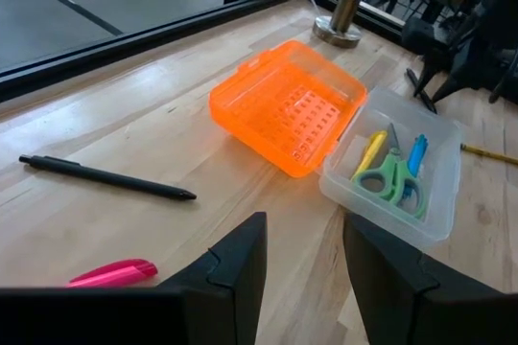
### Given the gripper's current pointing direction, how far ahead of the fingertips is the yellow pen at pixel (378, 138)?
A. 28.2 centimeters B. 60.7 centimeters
A. 28.2 centimeters

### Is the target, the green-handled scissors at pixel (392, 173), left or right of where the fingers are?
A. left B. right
B. right

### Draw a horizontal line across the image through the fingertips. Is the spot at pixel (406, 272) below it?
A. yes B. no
A. yes

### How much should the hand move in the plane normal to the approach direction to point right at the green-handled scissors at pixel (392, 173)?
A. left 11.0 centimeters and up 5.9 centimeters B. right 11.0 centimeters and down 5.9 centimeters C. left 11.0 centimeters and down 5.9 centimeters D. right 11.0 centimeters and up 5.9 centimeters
B. right 11.0 centimeters and down 5.9 centimeters

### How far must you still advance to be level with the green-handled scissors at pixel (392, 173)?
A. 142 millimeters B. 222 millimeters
B. 222 millimeters

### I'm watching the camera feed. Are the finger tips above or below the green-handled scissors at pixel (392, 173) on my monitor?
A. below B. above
A. below

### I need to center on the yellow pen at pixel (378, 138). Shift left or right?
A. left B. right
B. right

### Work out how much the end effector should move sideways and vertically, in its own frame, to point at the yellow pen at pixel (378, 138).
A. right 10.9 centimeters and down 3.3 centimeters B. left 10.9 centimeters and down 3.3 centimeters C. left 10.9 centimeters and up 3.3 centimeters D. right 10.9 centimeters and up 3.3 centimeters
A. right 10.9 centimeters and down 3.3 centimeters

